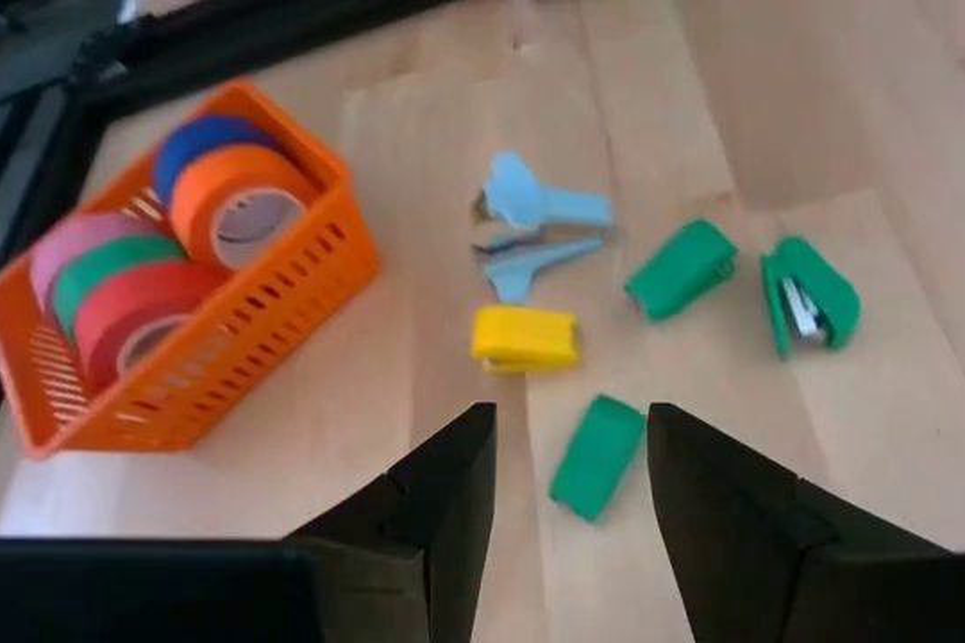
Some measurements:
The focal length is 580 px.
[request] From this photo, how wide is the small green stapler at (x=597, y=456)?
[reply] 0.019 meters
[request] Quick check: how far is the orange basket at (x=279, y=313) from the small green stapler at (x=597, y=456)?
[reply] 0.143 meters
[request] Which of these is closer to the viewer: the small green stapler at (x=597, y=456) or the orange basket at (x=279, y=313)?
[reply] The small green stapler
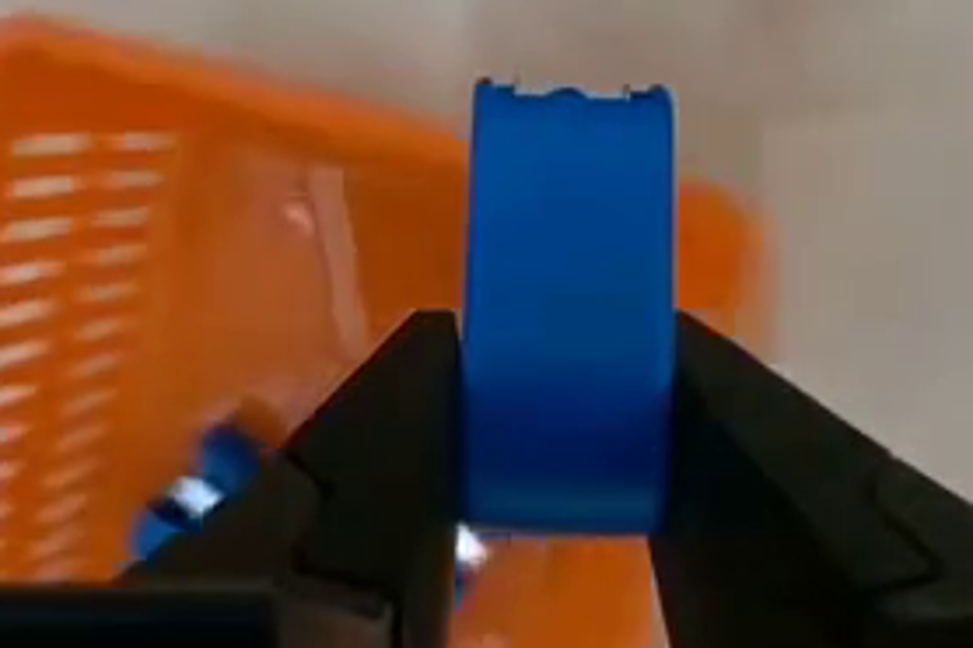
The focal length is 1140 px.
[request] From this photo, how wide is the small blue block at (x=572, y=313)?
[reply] 0.016 meters
